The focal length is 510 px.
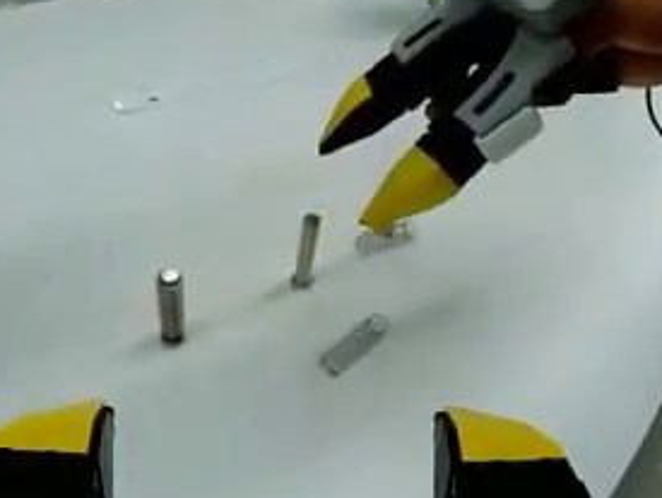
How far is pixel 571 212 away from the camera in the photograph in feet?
1.600

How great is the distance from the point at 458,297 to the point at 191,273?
197 mm

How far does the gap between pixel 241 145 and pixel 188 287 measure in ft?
0.666

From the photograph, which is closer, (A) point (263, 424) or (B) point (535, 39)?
(B) point (535, 39)

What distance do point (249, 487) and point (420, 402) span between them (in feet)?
0.377

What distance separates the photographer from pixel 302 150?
0.504m

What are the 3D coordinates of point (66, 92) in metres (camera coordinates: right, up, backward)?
(-0.325, 0.187, -0.543)

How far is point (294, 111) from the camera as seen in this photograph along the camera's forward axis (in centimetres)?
56.9

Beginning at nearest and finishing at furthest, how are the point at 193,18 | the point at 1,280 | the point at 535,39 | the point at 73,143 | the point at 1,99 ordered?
the point at 535,39 → the point at 1,280 → the point at 73,143 → the point at 1,99 → the point at 193,18

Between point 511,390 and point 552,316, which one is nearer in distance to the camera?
point 511,390

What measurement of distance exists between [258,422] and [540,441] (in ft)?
0.680

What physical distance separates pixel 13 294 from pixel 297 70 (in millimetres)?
495

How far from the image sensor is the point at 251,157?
48.3 cm

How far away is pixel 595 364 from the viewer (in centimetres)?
33.7

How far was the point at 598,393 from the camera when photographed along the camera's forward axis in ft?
1.039

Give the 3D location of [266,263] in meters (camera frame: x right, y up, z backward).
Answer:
(-0.048, -0.011, -0.375)

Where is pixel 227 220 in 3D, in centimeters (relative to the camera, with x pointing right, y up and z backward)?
(-8.4, 2.3, -40.6)

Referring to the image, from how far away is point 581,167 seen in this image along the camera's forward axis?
571mm

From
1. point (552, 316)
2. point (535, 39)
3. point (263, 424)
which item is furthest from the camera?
point (552, 316)

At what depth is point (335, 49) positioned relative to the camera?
0.768m

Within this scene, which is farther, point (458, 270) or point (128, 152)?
point (128, 152)

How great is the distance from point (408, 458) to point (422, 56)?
22.1cm

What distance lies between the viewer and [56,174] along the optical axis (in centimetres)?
41.9
